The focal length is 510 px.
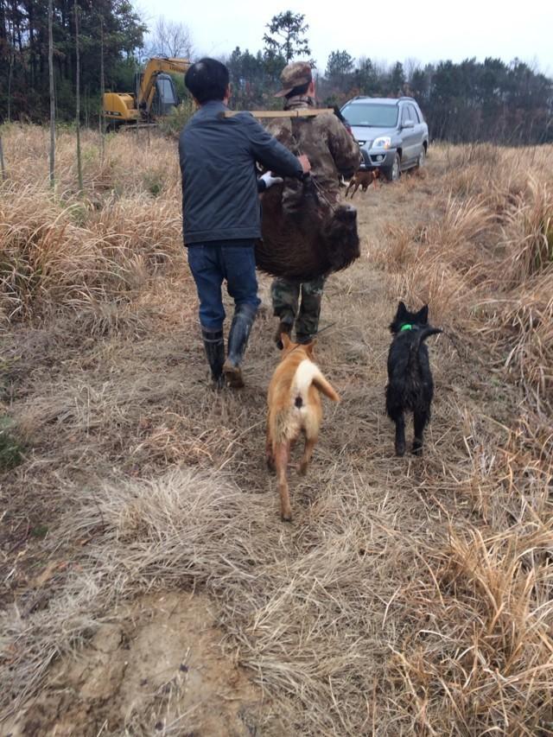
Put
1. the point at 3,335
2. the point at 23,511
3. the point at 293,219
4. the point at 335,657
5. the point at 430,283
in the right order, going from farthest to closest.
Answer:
the point at 430,283 → the point at 3,335 → the point at 293,219 → the point at 23,511 → the point at 335,657

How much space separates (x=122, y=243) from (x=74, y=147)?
13.6ft

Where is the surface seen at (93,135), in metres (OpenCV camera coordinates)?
(-3.76, -4.80, 10.58)

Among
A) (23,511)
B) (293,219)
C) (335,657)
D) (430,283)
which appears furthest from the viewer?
(430,283)

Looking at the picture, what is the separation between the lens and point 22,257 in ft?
15.1

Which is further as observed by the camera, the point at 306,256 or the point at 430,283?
the point at 430,283

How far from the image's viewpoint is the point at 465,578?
7.29ft

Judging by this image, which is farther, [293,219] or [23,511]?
[293,219]

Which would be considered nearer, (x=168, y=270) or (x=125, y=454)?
(x=125, y=454)

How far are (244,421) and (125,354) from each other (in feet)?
4.59

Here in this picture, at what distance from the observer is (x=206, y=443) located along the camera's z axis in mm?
3145

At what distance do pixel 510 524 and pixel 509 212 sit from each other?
483cm

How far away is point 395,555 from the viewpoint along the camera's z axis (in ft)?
7.84

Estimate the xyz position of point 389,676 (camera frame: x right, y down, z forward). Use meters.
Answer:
(0.42, 1.14, 1.90)

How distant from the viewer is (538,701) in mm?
1808

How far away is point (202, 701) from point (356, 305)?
423 cm

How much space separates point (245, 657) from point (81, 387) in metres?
2.38

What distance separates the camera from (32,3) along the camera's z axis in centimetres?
1623

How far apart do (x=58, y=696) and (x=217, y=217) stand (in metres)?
2.48

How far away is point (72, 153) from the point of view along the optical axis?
7.62 meters

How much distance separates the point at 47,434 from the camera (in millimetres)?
3223

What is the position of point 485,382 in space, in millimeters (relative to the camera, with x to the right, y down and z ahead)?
(1638, 109, 4035)

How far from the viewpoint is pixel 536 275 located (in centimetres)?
500
